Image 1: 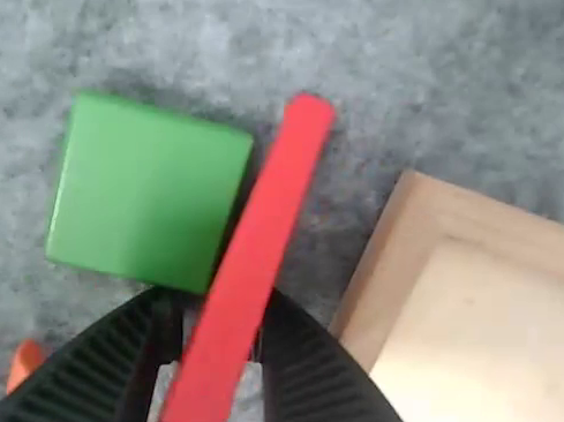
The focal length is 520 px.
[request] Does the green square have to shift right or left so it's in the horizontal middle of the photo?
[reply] Right.
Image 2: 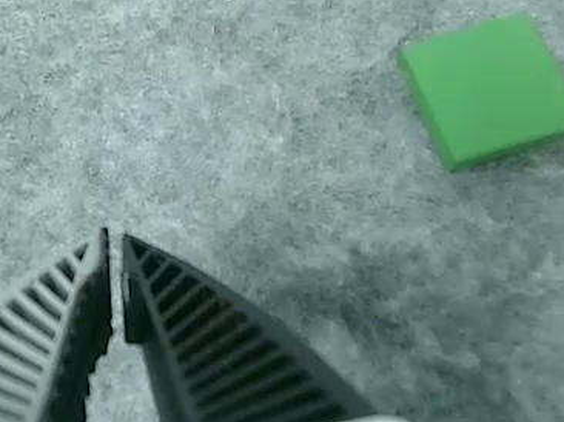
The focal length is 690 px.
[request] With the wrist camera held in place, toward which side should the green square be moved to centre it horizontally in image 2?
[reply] Left.
